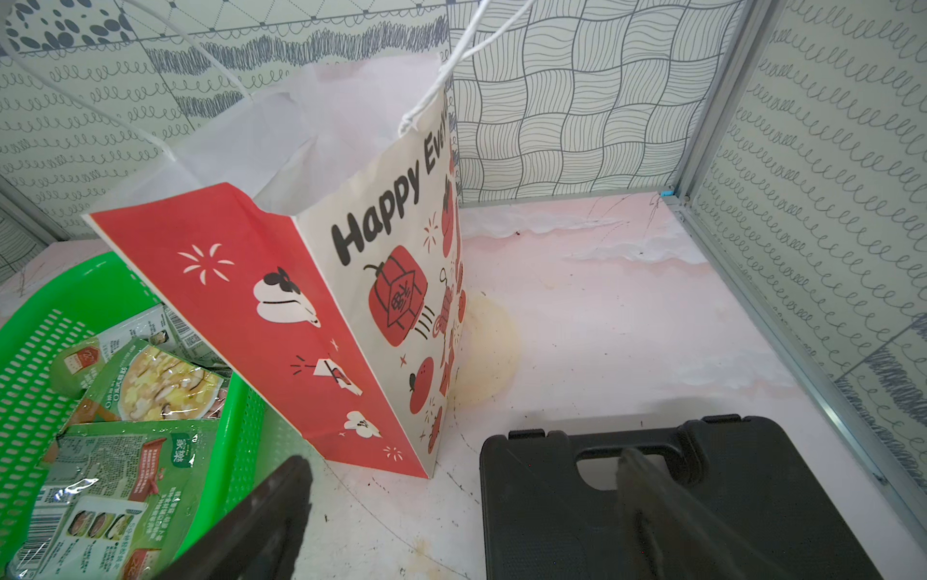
Of the two upright gridlines in a rule-of-thirds overlay, which one, left or right, is closer to the bag at (287, 228)? left
To drag the bag at (287, 228) toward the centre of the photo, which way should it be pulled, right or left? right
